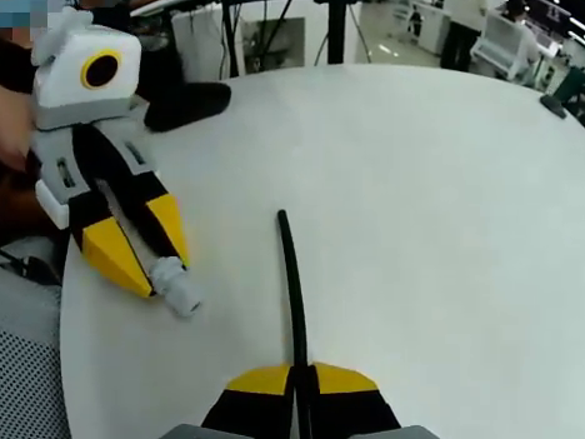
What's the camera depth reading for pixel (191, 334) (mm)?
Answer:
125
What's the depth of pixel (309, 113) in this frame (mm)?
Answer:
253
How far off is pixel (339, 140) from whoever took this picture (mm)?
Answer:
223
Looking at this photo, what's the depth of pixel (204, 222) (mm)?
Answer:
171
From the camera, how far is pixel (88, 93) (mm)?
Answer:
117
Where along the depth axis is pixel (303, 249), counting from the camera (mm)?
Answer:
157
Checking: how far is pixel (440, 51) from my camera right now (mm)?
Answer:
2621
